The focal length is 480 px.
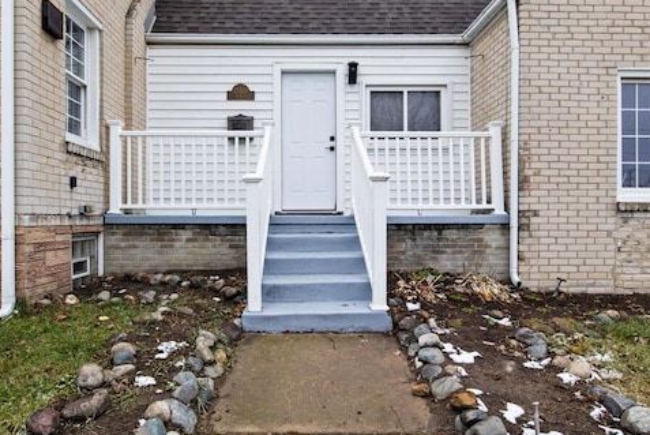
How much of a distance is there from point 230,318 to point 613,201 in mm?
4586

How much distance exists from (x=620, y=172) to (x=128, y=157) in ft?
19.4

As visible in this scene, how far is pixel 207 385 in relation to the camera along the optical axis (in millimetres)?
3022

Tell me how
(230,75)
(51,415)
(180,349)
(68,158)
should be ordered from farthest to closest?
1. (230,75)
2. (68,158)
3. (180,349)
4. (51,415)

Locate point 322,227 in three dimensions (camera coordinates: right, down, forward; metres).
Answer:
(-0.03, 0.11, 5.82)

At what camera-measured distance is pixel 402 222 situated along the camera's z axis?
5.70 meters

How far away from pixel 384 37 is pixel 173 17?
3.37 m

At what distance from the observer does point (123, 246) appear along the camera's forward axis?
5861 millimetres

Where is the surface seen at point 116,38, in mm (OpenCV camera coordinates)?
(-2757, -2360, 6330)

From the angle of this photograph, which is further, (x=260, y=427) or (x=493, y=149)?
(x=493, y=149)

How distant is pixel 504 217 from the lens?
5720mm

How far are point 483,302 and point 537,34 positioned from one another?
10.5ft

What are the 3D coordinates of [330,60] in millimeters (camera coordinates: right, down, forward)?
(81, -2394, 7359)

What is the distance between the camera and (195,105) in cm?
732

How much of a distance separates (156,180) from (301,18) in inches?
137

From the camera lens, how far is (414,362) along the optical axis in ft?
11.6

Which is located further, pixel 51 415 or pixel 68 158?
pixel 68 158

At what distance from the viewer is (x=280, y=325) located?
4169mm

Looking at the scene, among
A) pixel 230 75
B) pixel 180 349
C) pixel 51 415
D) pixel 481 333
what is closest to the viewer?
pixel 51 415

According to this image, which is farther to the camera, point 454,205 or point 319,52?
point 319,52

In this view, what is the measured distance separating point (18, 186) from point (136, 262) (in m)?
1.87

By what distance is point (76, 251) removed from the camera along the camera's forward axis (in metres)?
5.46

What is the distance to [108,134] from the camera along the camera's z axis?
6022 millimetres
